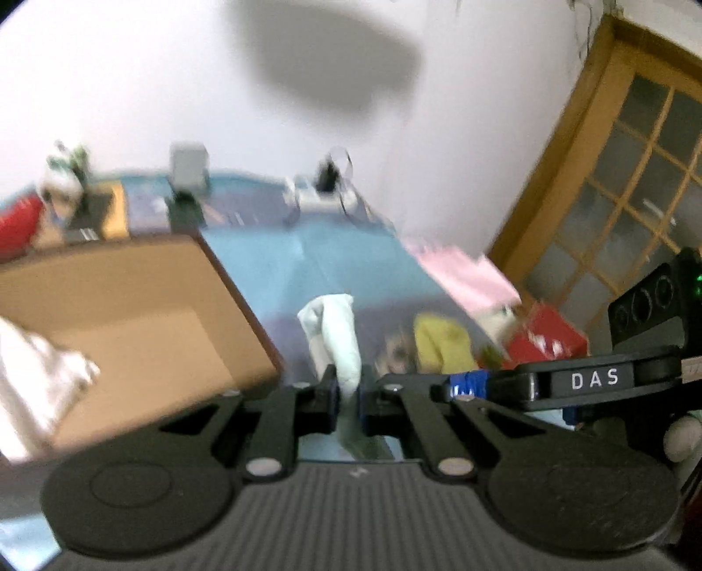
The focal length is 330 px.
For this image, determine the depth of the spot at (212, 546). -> Approx. 3.4 centimeters
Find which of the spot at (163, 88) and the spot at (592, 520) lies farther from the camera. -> The spot at (163, 88)
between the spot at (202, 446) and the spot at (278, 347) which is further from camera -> The spot at (278, 347)
